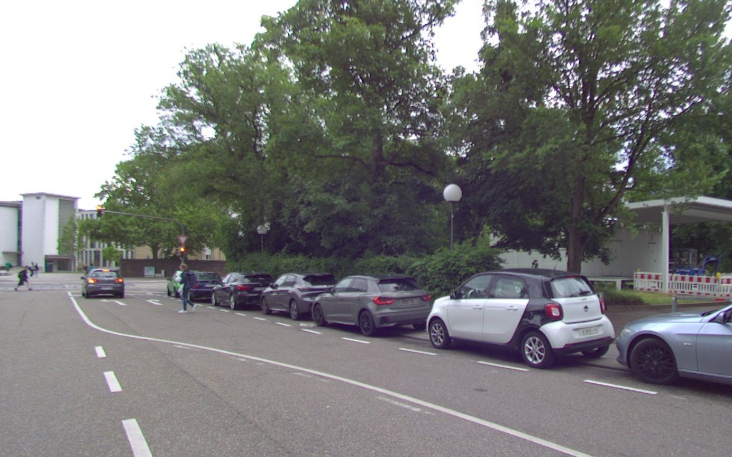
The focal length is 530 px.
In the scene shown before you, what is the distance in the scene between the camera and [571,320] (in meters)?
7.98

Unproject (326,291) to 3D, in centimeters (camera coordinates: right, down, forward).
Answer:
(-102, 161, 1382)

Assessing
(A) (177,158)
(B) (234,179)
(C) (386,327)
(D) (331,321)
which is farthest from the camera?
(B) (234,179)

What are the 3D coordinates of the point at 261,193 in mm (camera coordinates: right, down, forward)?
(-5567, -1780, 28823)

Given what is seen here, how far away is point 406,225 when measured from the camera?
21178 mm

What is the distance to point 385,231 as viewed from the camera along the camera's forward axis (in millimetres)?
21743

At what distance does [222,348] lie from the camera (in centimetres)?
1018

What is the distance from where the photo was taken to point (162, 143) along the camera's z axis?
32625mm

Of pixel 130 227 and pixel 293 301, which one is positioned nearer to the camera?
pixel 293 301

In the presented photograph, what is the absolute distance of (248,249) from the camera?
105 ft

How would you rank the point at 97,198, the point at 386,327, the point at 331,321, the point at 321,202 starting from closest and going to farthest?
the point at 386,327
the point at 331,321
the point at 321,202
the point at 97,198

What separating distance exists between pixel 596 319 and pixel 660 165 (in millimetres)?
10539

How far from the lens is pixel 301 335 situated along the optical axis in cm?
1256

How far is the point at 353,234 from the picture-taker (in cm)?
1890

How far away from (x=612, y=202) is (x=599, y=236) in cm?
143

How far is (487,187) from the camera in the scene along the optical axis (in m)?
17.3

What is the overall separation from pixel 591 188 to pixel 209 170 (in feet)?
68.7

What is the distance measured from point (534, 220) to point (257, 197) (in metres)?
15.2

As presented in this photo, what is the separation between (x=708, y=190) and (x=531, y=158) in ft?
26.7

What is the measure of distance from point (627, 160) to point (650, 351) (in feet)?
41.1

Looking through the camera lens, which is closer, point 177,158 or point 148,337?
point 148,337

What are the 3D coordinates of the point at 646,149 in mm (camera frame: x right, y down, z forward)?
(8521, -2346, 15647)

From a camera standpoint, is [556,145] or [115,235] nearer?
[556,145]
